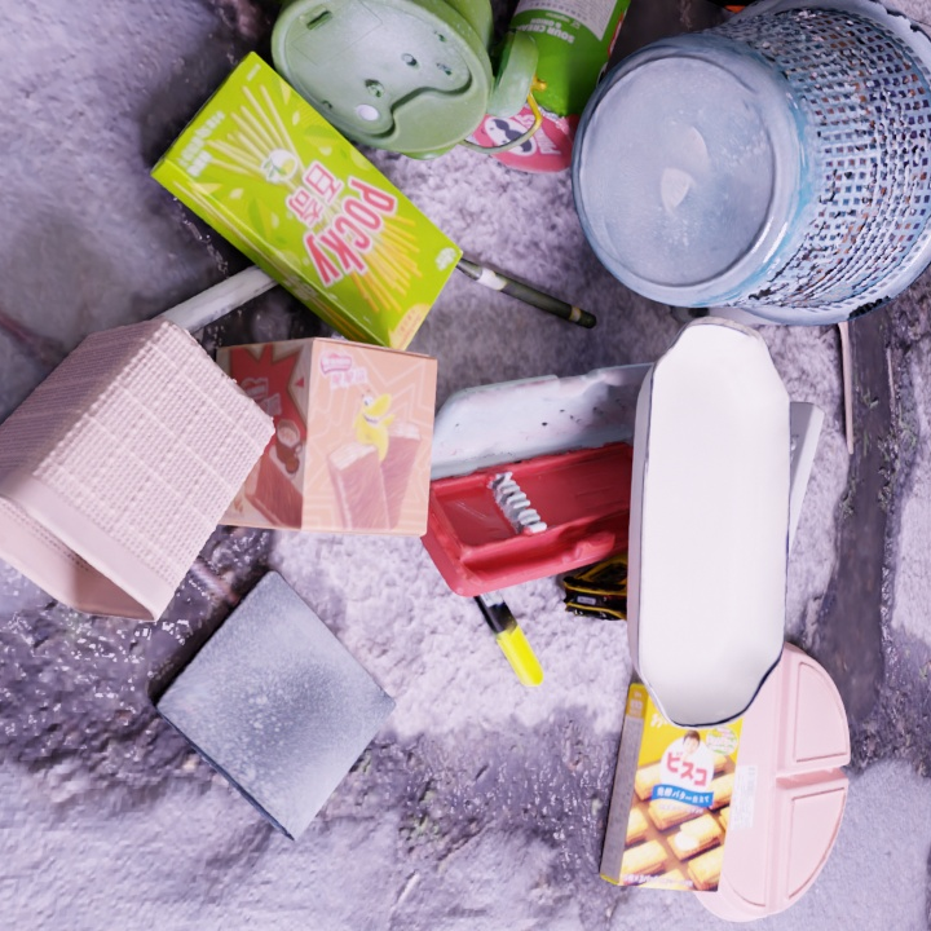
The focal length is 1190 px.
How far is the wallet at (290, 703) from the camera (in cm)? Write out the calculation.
Endpoints: (211, 636), (350, 770)
Actual size: about 10.5 cm
Size in the image = sqrt((350 - 211)^2 + (770 - 636)^2) = 193 px
Depth = focal length * actual size / size in the image = 1190 * 10.5 / 193 = 64.7 cm
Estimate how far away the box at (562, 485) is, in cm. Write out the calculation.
Endpoints: (533, 377), (533, 581)
Actual size: about 12.8 cm
Size in the image = 581 - 377 = 204 px
Depth = focal length * actual size / size in the image = 1190 * 12.8 / 204 = 74.7 cm
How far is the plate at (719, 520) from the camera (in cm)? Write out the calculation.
Endpoints: (717, 317), (701, 726)
Actual size: about 26.8 cm
Size in the image = sqrt((717 - 701)^2 + (726 - 317)^2) = 409 px
Depth = focal length * actual size / size in the image = 1190 * 26.8 / 409 = 78.0 cm
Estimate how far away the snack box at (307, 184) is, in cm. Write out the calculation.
Endpoints: (198, 111), (430, 307)
Actual size: about 16.3 cm
Size in the image = sqrt((430 - 198)^2 + (307 - 111)^2) = 304 px
Depth = focal length * actual size / size in the image = 1190 * 16.3 / 304 = 63.8 cm
